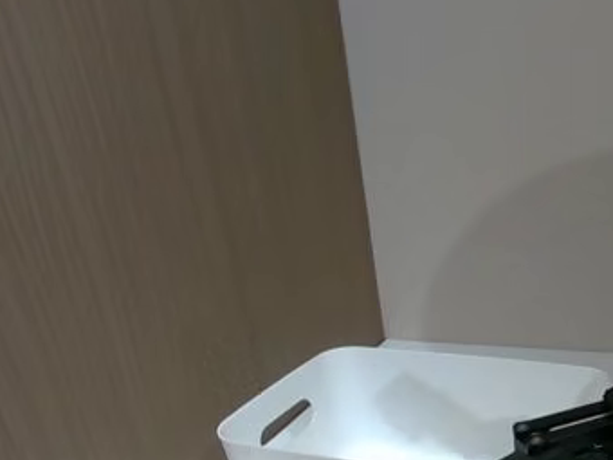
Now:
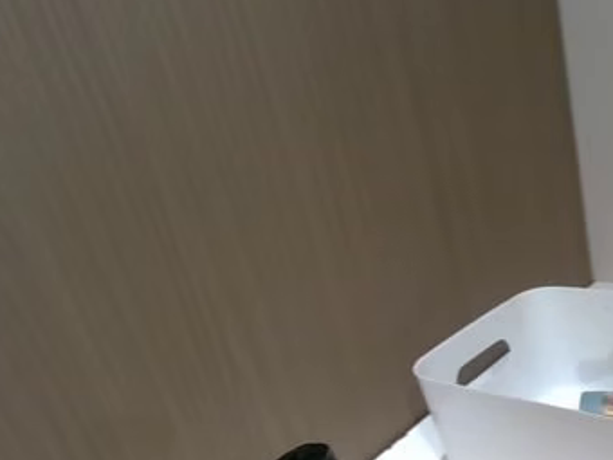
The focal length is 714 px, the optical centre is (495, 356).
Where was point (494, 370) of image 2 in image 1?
[294, 428]
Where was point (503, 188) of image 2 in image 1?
[299, 248]
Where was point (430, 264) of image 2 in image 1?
[225, 322]
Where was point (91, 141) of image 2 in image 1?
out of view
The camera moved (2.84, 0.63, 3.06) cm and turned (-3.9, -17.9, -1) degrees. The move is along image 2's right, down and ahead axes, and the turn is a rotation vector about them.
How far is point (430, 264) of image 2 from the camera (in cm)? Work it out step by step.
Match in image 1: (225, 322)
Lens distortion: small
With the camera's turn undone = (225, 322) rotated by (3.9, 17.9, 1) degrees = (460, 274)
Parallax in x = 460 - 430 = 30 px
Pixels from centre = 460 - 495 = -35 px
Depth = (focal length · move right - pixels from centre · move ahead) / parallax = (714 · 2.84 - (-35) · 3.06) / 30 = (2027.76 - (-107.1)) / 30 = 2134.86 / 30 = 71.2 cm
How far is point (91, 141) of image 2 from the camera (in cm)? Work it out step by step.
Match in image 1: out of view, so can't triangulate
Estimated depth ≈ 44.4 cm
